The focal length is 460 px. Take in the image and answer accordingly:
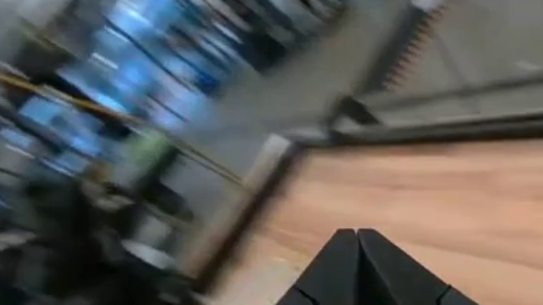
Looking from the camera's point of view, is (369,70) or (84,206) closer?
(84,206)

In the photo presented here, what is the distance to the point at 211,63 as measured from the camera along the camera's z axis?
5210mm

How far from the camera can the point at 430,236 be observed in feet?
1.49

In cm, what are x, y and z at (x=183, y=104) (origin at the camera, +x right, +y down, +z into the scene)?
(-93.8, -51.9, 513.7)

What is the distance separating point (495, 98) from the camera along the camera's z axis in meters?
2.11

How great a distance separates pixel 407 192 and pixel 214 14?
486.9cm

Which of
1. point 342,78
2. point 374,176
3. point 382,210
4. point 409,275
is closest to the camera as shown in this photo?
point 409,275

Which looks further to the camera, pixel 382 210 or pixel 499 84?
pixel 499 84

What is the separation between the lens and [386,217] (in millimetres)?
534

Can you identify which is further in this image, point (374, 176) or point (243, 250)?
point (243, 250)

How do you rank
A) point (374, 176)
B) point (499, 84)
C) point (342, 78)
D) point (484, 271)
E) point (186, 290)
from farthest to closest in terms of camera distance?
point (342, 78), point (499, 84), point (186, 290), point (374, 176), point (484, 271)

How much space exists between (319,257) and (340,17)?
17.313 ft

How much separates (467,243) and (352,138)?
334 millimetres

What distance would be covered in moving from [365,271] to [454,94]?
97.15 inches

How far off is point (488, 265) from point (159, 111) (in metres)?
4.90

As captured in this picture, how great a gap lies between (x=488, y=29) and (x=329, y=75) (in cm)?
165.8

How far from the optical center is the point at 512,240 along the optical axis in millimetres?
369

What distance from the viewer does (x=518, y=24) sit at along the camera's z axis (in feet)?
7.83

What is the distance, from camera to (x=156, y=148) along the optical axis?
1219 mm

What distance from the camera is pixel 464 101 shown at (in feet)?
7.40

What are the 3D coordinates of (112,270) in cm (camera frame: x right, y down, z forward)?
(-22.8, 17.2, 68.7)

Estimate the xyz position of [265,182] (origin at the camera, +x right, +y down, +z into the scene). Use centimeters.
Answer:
(-0.8, 5.6, 86.3)

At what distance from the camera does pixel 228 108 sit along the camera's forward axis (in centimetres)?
536.0
